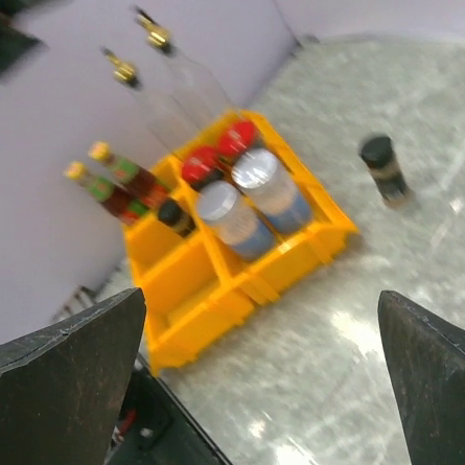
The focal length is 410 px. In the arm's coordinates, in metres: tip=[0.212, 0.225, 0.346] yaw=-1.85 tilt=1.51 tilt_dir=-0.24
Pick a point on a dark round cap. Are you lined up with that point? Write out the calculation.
Dark round cap: at (377, 154)
Spot straight below the gripper: (443, 451)
Error right in the image ≈ 0.012 m, ignoring height (the point only appears left of the landing spot because of the viewpoint)
Error up in the image ≈ 0.303 m
Image right, in the arm's axes = (cos(yaw), sin(yaw)) = (cos(-1.85), sin(-1.85)) = (-0.276, -0.961)
Image up, in the arm's axes = (-sin(yaw), cos(yaw)) = (0.961, -0.276)
Move = error right × image right + error up × image up = 0.012 × (-0.276, -0.961) + 0.303 × (0.961, -0.276) = (0.288, -0.095) m
Goal = tip + move = (0.212, 0.225) + (0.288, -0.095) = (0.500, 0.130) m
Distance to move = √(0.288² + (-0.095)²) = 0.303 m
Lined up (within 0.02 m)? 0.303 ≥ 0.02, so no
